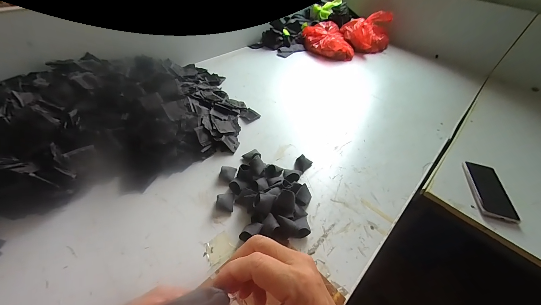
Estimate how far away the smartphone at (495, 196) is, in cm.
52.8
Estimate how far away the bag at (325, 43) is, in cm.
103.0
